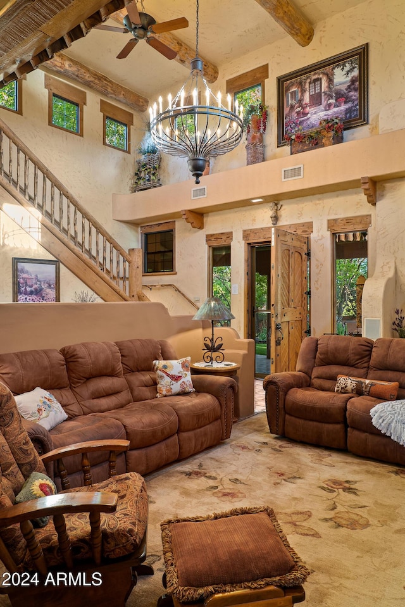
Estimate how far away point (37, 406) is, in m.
2.941
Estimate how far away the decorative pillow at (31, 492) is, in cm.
186.4
